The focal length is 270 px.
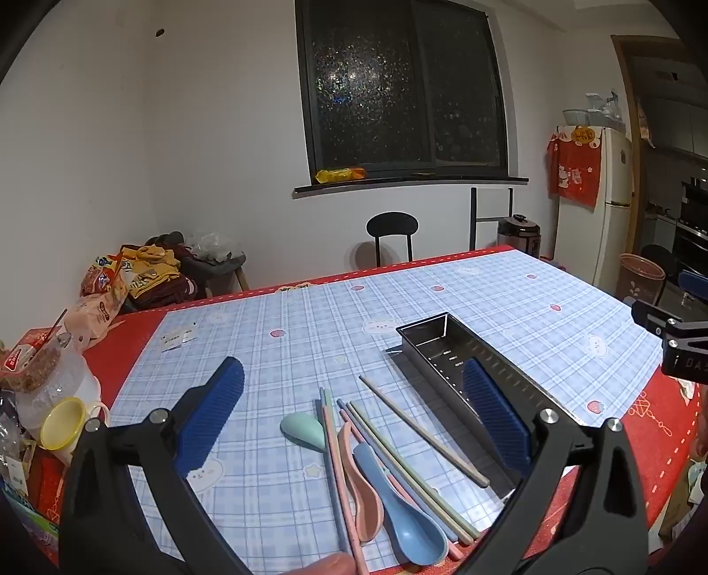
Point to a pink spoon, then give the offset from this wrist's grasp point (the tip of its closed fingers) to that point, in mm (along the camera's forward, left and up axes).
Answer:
[363,491], offset (66, -9, -155)

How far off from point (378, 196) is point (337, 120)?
1.577ft

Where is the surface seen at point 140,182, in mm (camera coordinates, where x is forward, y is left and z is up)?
(937, 1018, 484)

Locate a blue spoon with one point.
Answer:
(403, 518)

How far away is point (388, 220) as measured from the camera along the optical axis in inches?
49.36

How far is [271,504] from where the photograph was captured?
0.195 metres

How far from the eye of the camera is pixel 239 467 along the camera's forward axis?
23.3 cm

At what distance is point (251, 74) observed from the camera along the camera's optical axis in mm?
994

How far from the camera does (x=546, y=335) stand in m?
0.383

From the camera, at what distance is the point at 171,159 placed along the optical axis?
1039 mm

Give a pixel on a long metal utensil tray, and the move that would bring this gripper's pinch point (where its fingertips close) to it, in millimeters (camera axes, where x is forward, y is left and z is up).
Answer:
(447, 354), offset (259, -142, -73)

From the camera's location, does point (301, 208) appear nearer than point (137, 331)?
No

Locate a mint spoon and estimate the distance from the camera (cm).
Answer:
(303,429), 27.0 cm

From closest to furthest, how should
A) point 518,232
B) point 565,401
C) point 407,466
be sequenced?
point 407,466 → point 565,401 → point 518,232

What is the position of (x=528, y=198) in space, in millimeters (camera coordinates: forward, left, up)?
(1625, -1270, 623)

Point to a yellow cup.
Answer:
[64, 423]

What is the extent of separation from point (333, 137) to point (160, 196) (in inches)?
38.10

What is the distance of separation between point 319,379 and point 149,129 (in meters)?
1.487

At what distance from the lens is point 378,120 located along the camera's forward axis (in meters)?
1.338

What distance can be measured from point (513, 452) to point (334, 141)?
1.514 metres

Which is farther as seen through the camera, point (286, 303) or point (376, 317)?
point (286, 303)

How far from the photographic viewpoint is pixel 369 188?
1357mm
